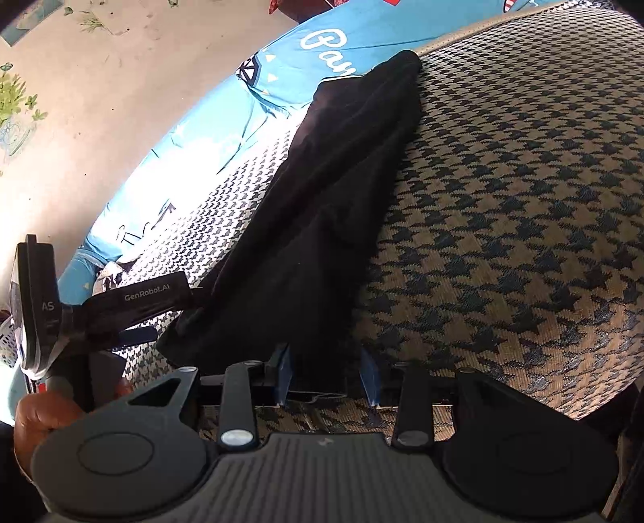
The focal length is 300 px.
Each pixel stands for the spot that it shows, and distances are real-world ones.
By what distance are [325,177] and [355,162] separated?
0.103 ft

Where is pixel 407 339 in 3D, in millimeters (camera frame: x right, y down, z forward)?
(44, 32, 151)

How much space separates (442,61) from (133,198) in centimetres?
73.9

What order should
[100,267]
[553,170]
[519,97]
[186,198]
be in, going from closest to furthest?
[553,170]
[519,97]
[186,198]
[100,267]

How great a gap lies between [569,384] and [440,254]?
10.7 cm

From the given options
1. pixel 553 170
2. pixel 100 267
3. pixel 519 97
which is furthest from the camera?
pixel 100 267

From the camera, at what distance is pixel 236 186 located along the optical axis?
19.00 inches

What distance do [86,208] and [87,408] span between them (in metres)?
1.025

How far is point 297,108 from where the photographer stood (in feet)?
1.674

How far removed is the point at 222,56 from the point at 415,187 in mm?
1398

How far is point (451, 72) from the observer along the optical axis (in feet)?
0.997

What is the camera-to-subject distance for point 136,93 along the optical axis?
33.44 inches

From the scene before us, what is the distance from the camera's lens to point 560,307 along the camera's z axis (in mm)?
113

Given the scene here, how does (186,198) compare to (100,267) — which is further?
(100,267)

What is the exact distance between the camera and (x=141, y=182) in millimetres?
611

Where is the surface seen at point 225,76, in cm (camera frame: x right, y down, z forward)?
(-45.4, -92.9, 108.8)

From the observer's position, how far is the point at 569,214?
123 millimetres

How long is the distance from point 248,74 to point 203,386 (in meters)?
0.605

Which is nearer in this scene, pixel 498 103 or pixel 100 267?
pixel 498 103

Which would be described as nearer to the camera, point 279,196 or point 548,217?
point 548,217

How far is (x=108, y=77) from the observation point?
0.748 meters

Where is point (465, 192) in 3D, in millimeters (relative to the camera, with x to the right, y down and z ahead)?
(94, -58, 179)

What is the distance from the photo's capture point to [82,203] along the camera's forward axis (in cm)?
79.8
